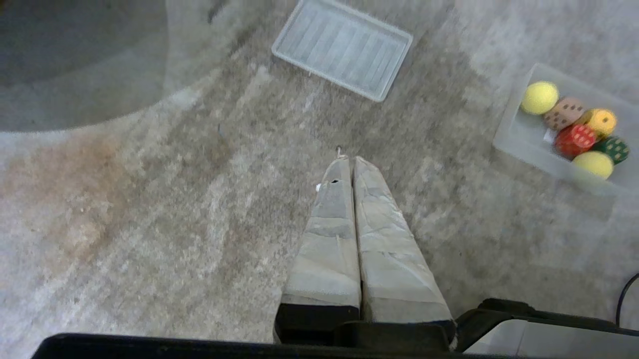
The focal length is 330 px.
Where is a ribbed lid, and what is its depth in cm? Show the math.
Location: (344, 47)
Edges: (287, 20), (398, 70)
Size in pixels = √((398 - 287)² + (70 - 20)²) = 122 px
True size ≈ 27.4 cm
Depth = focal length × true size / size in pixels = 330 × 27.4 / 122 = 74.1 cm
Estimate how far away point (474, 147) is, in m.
0.69
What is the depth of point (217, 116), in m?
0.68
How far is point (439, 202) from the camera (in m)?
0.66
